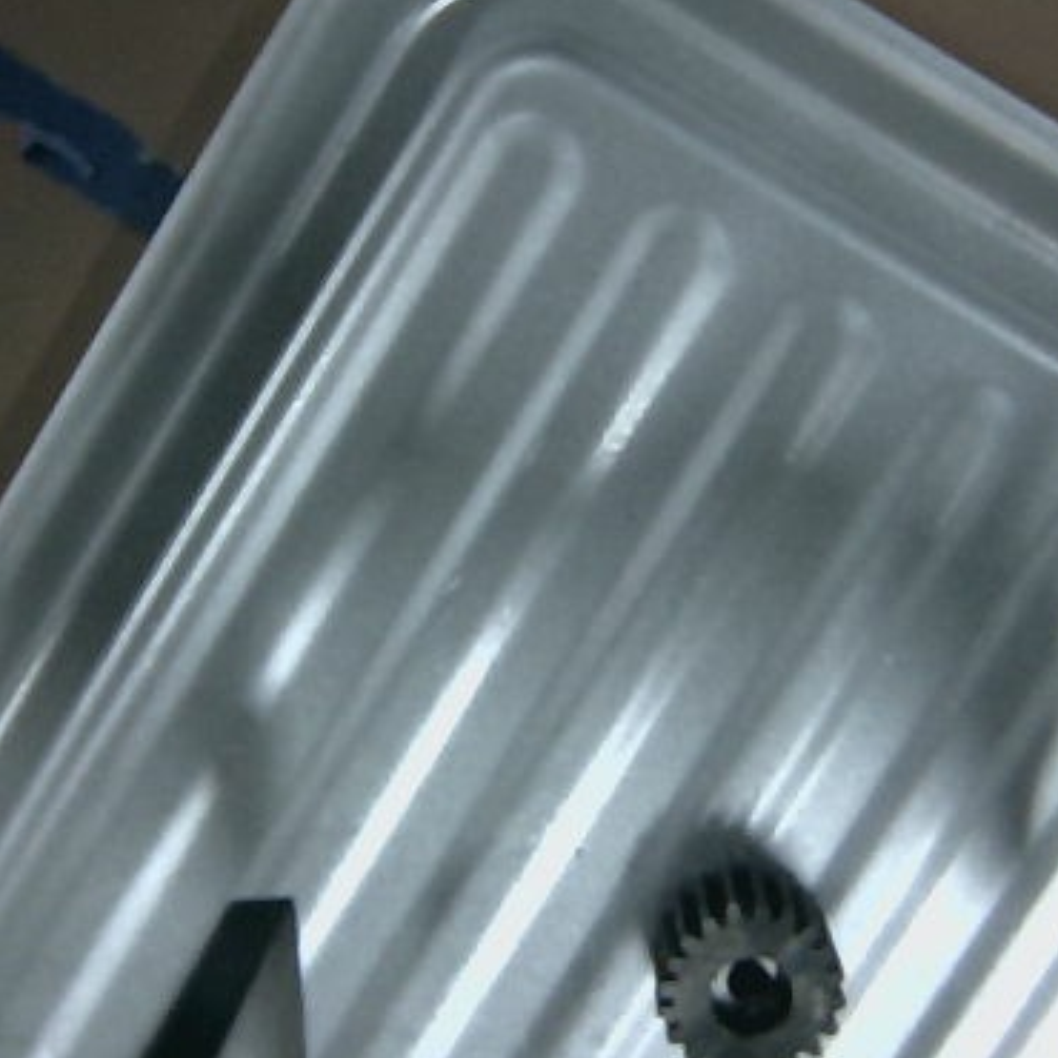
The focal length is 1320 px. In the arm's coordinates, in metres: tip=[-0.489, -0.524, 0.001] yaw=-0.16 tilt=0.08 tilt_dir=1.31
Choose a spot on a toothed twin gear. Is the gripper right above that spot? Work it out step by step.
Toothed twin gear: pixel (747, 965)
Where the gripper would land: (698, 931)
Gap right in the picture ≈ 0.005 m
Gap up in the picture ≈ -0.001 m
Picture right, in the arm's axes = (cos(yaw), sin(yaw)) = (cos(-0.16), sin(-0.16)) = (0.987, -0.159)
Picture up, in the arm's axes = (-sin(yaw), cos(yaw)) = (0.159, 0.987)
Move = gap right × picture right + gap up × picture up = 0.005 × (0.987, -0.159) + (-0.001) × (0.159, 0.987) = (0.005, -0.002) m
New position = tip + move = (-0.489, -0.524) + (0.005, -0.002) = (-0.484, -0.526) m
Length of the move = √(0.005² + (-0.002)²) = 0.005 m
Lined up (within 0.02 m)? 0.005 < 0.02, so yes
